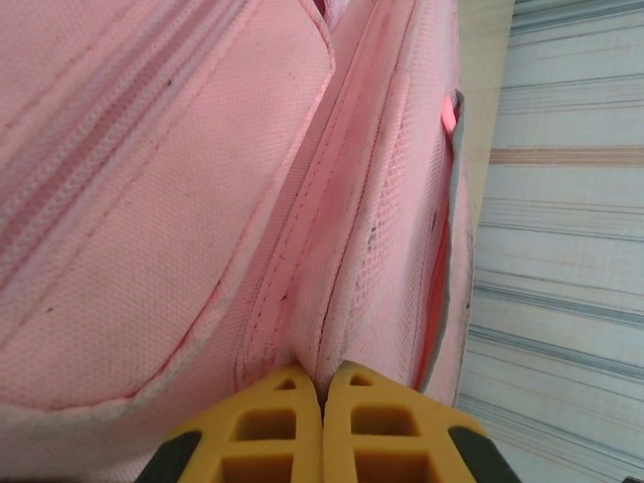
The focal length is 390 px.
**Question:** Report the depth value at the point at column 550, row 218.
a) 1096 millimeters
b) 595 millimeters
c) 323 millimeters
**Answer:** b) 595 millimeters

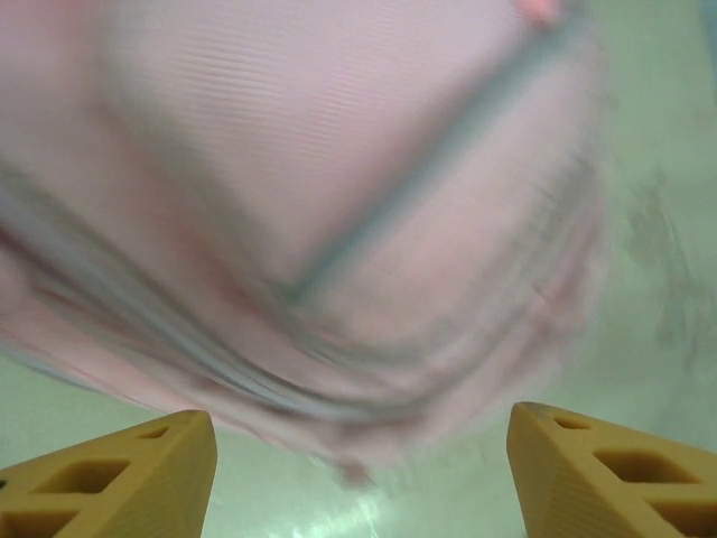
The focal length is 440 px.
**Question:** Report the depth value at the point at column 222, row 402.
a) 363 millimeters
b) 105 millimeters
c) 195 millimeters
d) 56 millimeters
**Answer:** c) 195 millimeters

